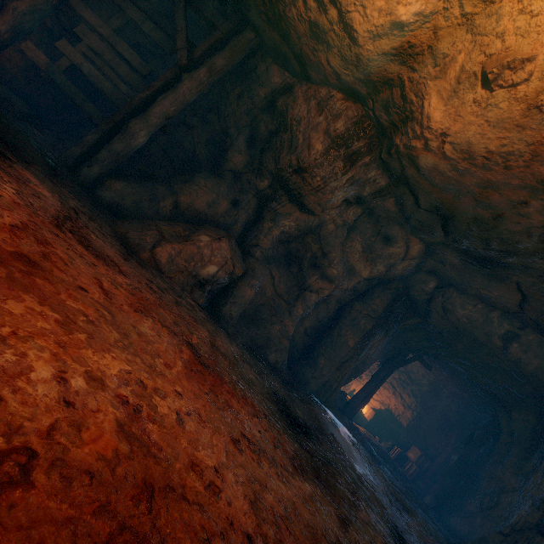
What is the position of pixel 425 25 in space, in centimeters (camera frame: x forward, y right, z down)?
(346, 195, -313)

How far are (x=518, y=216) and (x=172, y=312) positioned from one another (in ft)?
17.3

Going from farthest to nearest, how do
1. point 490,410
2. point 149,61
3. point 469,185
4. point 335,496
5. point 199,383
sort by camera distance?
1. point 490,410
2. point 149,61
3. point 469,185
4. point 335,496
5. point 199,383

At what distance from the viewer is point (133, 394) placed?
4.86 ft

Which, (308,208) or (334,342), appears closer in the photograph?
(308,208)

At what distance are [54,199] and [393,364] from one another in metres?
12.8

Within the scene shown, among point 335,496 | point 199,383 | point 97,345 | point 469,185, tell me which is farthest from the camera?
point 469,185

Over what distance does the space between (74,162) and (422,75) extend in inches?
233

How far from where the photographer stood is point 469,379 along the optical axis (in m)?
10.7

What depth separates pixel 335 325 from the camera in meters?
9.09

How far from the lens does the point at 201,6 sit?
5.39 metres

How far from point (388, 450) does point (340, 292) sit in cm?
1100

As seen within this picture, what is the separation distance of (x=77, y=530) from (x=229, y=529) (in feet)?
2.47

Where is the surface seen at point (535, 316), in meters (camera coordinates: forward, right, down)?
(6.49, 6.28, 1.06)

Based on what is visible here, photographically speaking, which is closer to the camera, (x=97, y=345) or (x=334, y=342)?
(x=97, y=345)

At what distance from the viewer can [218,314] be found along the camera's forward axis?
574 cm

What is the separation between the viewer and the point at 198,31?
6.75 m

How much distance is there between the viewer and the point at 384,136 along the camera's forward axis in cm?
531

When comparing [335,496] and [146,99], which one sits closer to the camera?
[335,496]

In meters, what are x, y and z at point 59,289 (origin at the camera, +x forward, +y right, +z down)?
(1.74, -1.35, 0.11)

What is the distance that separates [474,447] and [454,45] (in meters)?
13.5

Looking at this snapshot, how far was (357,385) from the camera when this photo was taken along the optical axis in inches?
655

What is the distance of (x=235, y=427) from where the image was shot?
214 cm
